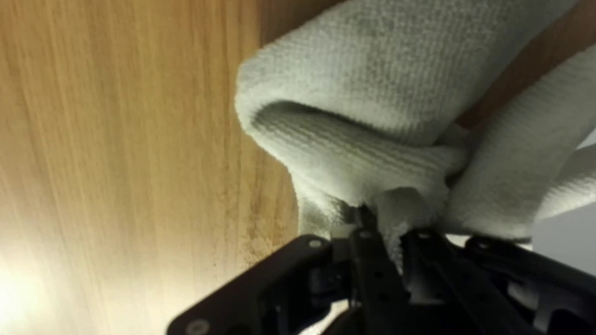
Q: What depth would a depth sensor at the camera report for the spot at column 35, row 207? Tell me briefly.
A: 8.3 inches from the camera.
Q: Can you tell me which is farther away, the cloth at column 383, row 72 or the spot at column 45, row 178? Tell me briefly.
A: The spot at column 45, row 178 lies farther out.
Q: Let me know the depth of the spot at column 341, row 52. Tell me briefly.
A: The depth is 5.2 inches.
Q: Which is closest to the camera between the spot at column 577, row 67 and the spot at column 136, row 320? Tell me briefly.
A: Should be the spot at column 577, row 67.
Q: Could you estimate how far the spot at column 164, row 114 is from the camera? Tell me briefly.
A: Roughly 6.9 inches from the viewpoint.
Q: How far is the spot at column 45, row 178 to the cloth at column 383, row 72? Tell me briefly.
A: Looks like 7.2 inches.
